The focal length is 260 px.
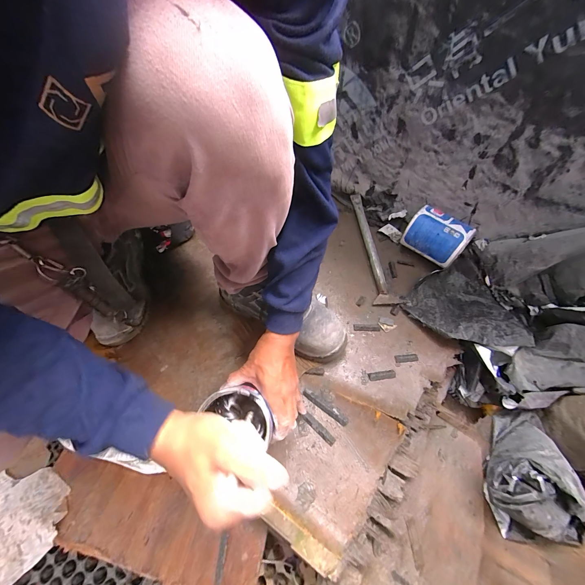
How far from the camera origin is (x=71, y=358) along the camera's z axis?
0.772 ft

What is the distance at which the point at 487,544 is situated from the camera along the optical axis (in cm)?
40.2

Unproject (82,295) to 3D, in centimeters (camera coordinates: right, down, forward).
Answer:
(-29.3, 0.4, 36.7)

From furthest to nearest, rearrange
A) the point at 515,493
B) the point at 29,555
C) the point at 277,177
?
the point at 29,555 → the point at 515,493 → the point at 277,177

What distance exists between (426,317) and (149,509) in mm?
601

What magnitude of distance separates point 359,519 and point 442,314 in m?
0.394

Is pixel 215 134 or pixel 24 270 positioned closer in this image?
pixel 215 134

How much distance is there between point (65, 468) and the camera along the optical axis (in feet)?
1.496

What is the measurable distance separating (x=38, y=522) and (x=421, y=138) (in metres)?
0.971

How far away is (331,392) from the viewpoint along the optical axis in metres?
0.483

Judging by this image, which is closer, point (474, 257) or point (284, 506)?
point (284, 506)

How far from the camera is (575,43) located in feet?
1.186

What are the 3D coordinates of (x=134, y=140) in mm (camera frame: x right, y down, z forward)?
(-111, -107, 185)

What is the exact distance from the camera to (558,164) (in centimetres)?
45.7

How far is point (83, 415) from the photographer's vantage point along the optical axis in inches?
8.46

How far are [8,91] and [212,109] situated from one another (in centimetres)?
11.3

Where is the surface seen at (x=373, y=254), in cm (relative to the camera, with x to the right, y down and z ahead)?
(20.0, -9.5, 64.6)

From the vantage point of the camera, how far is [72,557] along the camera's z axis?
403 mm

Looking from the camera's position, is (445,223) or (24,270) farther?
(445,223)

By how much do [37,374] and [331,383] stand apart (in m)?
0.412

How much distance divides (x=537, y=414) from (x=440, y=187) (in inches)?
19.60

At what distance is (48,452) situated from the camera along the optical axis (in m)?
0.481

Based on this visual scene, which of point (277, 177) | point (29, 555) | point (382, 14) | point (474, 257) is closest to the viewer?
point (277, 177)
